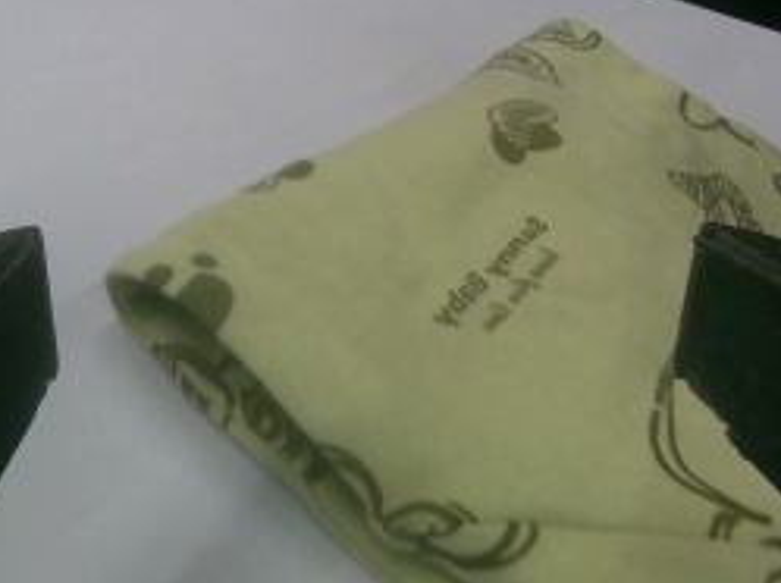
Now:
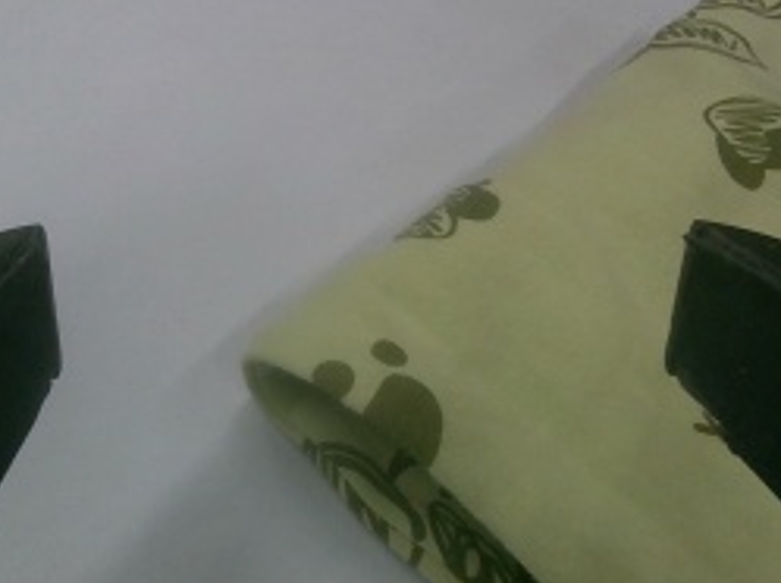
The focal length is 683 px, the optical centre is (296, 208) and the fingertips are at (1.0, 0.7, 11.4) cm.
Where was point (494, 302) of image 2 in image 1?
[294, 232]
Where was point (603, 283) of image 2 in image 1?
[383, 222]
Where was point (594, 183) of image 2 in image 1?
[391, 155]
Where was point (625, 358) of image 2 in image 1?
[387, 270]
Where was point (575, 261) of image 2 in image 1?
[364, 207]
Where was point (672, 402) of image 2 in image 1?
[418, 300]
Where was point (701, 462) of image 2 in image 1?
[432, 340]
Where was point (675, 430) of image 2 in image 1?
[416, 319]
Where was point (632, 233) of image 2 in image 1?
[413, 189]
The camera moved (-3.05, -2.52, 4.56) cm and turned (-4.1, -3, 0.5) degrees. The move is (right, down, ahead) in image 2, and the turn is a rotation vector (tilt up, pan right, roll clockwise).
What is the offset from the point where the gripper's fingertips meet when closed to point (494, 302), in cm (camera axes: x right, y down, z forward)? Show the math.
Match in image 1: (294, 232)
Lens distortion: small
Corrected for the turn = (294, 232) rotated by (4.1, 3, -0.5) degrees = (330, 183)
Disparity in x = 330 - 494 = -164 px
Pixels from centre = 330 - 296 = 34 px
Depth = (focal length * move right - pixels from centre * move ahead) / disparity = (683 * (-3.05) - 34 * 4.56) / (-164) = (-2083.15 - 155.04) / (-164) = -2238.19 / (-164) = 13.6 cm
Right of the camera = (x - centre x) * depth / focal length = (494 - 296) * 13.6 / 683 = 3.9 cm
Down from the camera = (y - centre y) * depth / focal length = (302 - 208) * 13.6 / 683 = 1.9 cm
Offset = (right, down, depth) - fingertips = (3.9, 1.9, 13.6) - (1.0, 0.7, 11.4) = (2.9, 1.2, 2.2) cm
Is that point where the fingertips would close? no
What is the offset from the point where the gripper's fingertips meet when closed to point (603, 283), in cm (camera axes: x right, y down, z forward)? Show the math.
Match in image 1: (383, 222)
Lens distortion: small
Corrected for the turn = (383, 222) rotated by (4.1, 3, -0.5) degrees = (420, 172)
Disparity in x = 420 - 603 = -183 px
Pixels from centre = 420 - 296 = 124 px
Depth = (focal length * move right - pixels from centre * move ahead) / disparity = (683 * (-3.05) - 124 * 4.56) / (-183) = (-2083.15 - 565.44) / (-183) = -2648.59 / (-183) = 14.5 cm
Right of the camera = (x - centre x) * depth / focal length = (603 - 296) * 14.5 / 683 = 6.5 cm
Down from the camera = (y - centre y) * depth / focal length = (283 - 208) * 14.5 / 683 = 1.6 cm
Offset = (right, down, depth) - fingertips = (6.5, 1.6, 14.5) - (1.0, 0.7, 11.4) = (5.5, 0.9, 3.1) cm
Is that point where the fingertips would close? no
